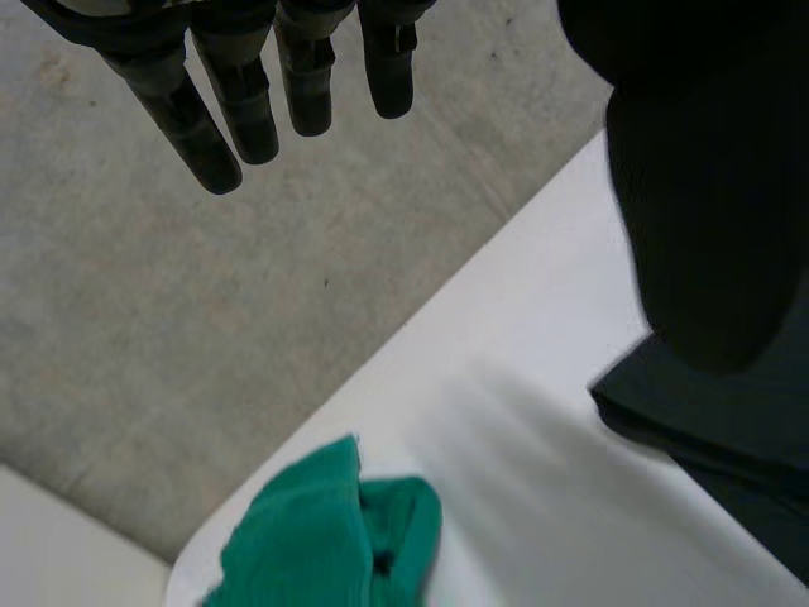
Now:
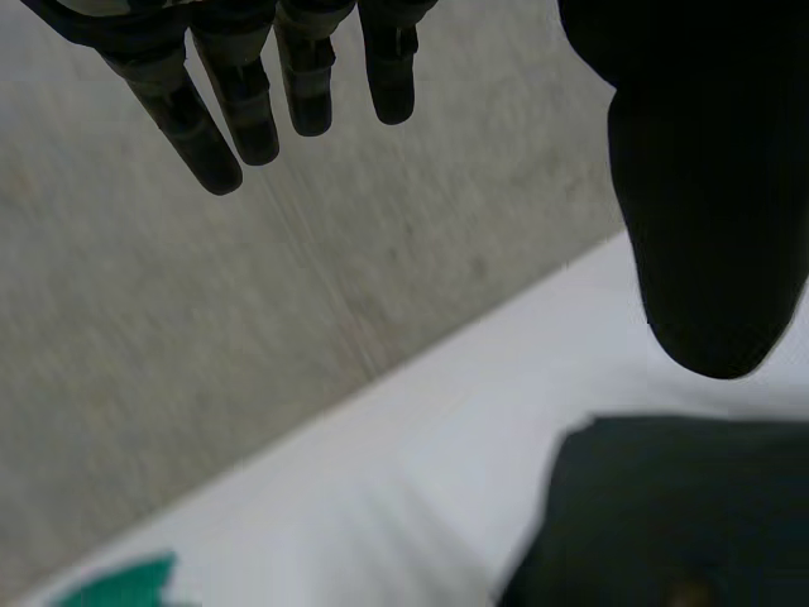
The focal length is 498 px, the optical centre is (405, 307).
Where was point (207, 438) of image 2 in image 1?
[346, 318]
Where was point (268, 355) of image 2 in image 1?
[385, 214]
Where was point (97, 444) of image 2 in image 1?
[240, 348]
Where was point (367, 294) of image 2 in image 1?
[476, 113]
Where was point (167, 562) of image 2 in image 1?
[351, 442]
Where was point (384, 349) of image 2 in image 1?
[511, 176]
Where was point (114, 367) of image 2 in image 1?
[230, 263]
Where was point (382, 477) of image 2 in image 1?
[574, 295]
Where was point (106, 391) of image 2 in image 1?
[231, 291]
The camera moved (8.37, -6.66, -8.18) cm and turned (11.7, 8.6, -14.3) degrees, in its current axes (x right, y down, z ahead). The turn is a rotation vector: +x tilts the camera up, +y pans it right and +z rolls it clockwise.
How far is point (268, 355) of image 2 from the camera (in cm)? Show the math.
Same point in image 1: (385, 214)
Lens distortion: small
Corrected for the turn = (385, 214) rotated by (-11.7, -8.6, 14.3) degrees = (322, 304)
Parallax in x = 322 − 268 = 54 px
Pixels from centre = 322 − 405 = -83 px
Depth = (focal length × move right − pixels from centre × move ahead) / parallax = (498 × 8.37 − (-83) × (-8.18)) / 54 = (4168.26 − 678.94) / 54 = 3489.32 / 54 = 64.6 cm
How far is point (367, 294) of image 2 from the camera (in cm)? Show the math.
Same point in image 1: (476, 113)
Lens distortion: small
Corrected for the turn = (476, 113) rotated by (-11.7, -8.6, 14.3) degrees = (430, 237)
Parallax in x = 430 − 367 = 63 px
Pixels from centre = 430 − 405 = 25 px
Depth = (focal length × move right − pixels from centre × move ahead) / parallax = (498 × 8.37 − 25 × (-8.18)) / 63 = (4168.26 − (-204.5)) / 63 = 4372.76 / 63 = 69.4 cm
